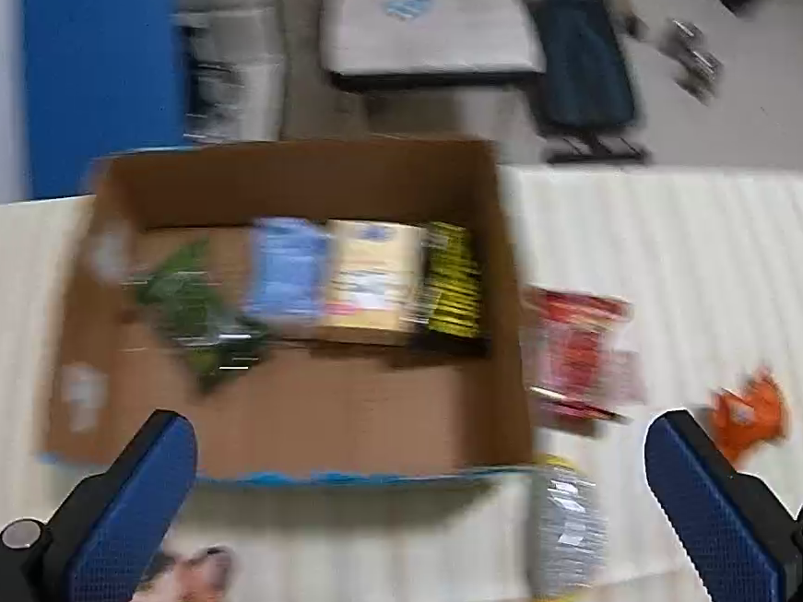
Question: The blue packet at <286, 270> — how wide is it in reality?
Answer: 6.3 centimeters.

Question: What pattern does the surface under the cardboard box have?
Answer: It has pale stripes.

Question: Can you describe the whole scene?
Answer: An open cardboard box sits on a pale, striped surface with a green item, a blue packet, a cream-coloured box and a black-and-yellow packet inside. A red packet, a clear and yellow packet and an orange object lie to the right of the box, and part of a pinkish-brown object shows near the bottom left. Your two gripper fingers reach in from the lower corners, and a chair stands on the floor behind the table.

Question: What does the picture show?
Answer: It shows an open cardboard box holding several packaged items on a pale table, with a few more items lying outside the box and your gripper's fingers at the bottom corners.

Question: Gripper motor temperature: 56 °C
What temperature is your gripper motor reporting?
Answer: 56 °C

